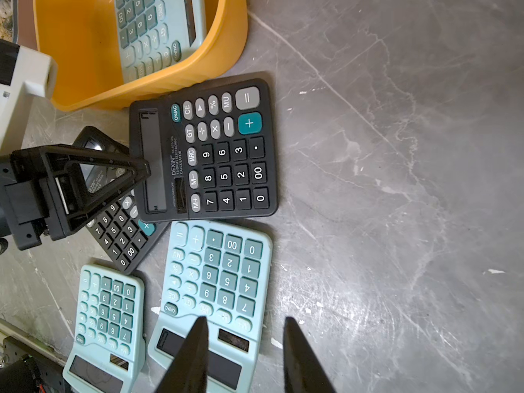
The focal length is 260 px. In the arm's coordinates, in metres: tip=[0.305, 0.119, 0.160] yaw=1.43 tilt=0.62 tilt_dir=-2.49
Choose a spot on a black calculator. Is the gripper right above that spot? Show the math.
Black calculator: pixel (200, 131)
Where the gripper would land: (320, 235)
Gap right in the image ≈ -0.114 m
Gap up in the image ≈ 0.090 m
Image right, in the arm's axes = (cos(yaw), sin(yaw)) = (cos(1.43), sin(1.43)) = (0.140, 0.990)
Image up, in the arm's axes = (-sin(yaw), cos(yaw)) = (-0.990, 0.140)
Move = gap right × image right + gap up × image up = -0.114 × (0.140, 0.990) + 0.090 × (-0.990, 0.140) = (-0.105, -0.100) m
New position = tip + move = (0.305, 0.119) + (-0.105, -0.100) = (0.200, 0.019) m
Distance to move = √((-0.105)² + (-0.100)²) = 0.145 m
Lined up (within 0.02 m)? 0.145 ≥ 0.02, so no
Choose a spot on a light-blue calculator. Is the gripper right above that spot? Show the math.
Light-blue calculator: pixel (218, 260)
Where the gripper would land: (320, 235)
Gap right in the image ≈ -0.097 m
Gap up in the image ≈ -0.032 m
Image right, in the arm's axes = (cos(yaw), sin(yaw)) = (cos(1.43), sin(1.43)) = (0.140, 0.990)
Image up, in the arm's axes = (-sin(yaw), cos(yaw)) = (-0.990, 0.140)
Move = gap right × image right + gap up × image up = -0.097 × (0.140, 0.990) + (-0.032) × (-0.990, 0.140) = (0.018, -0.101) m
New position = tip + move = (0.305, 0.119) + (0.018, -0.101) = (0.323, 0.018) m
Distance to move = √(0.018² + (-0.101)²) = 0.103 m
Lined up (within 0.02 m)? 0.103 ≥ 0.02, so no
